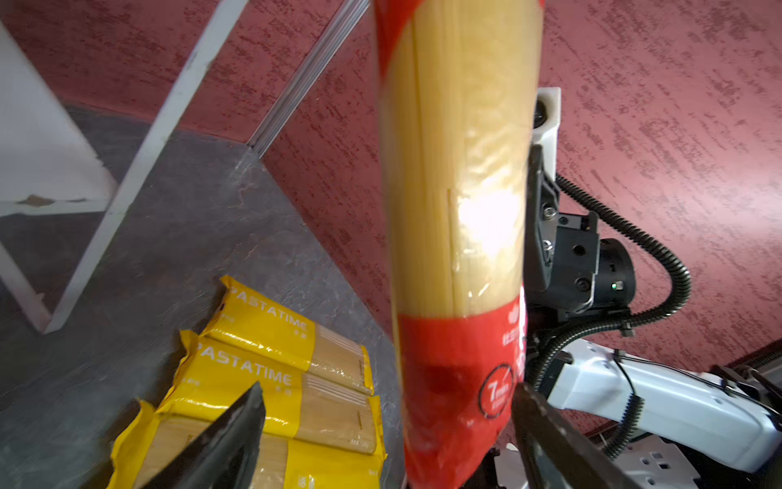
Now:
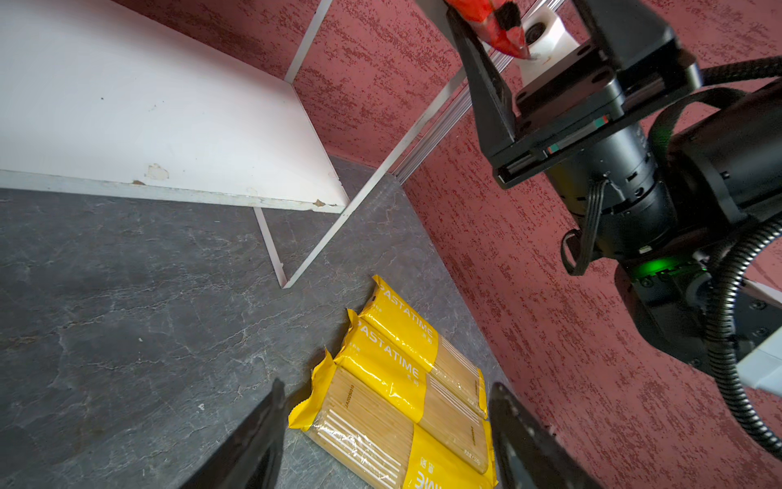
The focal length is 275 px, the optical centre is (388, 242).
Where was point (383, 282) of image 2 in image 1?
[235, 283]
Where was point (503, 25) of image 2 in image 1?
moved
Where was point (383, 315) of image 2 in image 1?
[237, 324]
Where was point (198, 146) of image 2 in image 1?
out of view
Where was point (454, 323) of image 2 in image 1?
[335, 305]
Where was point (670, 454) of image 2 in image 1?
hidden
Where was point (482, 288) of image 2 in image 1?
[363, 261]
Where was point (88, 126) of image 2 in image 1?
out of view
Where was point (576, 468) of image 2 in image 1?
on the gripper
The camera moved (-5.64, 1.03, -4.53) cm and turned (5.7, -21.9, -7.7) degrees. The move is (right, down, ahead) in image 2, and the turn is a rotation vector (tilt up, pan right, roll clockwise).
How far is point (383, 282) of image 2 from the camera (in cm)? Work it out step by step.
Same point in image 1: (235, 283)
Lens distortion: small
Corrected for the turn = (235, 283) rotated by (-5.7, 21.9, 7.7) degrees = (347, 293)
Disparity in x = 347 - 383 = -36 px
Pixels from centre = 347 - 388 = -41 px
Depth = (focal length × move right - pixels from centre × move ahead) / disparity = (275 × (-5.64) - (-41) × (-4.53)) / (-36) = (-1551 - 185.73) / (-36) = -1736.73 / (-36) = 48.2 cm
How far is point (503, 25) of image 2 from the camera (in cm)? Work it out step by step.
Same point in image 1: it moved, so can't triangulate
Depth ≈ 15.3 cm
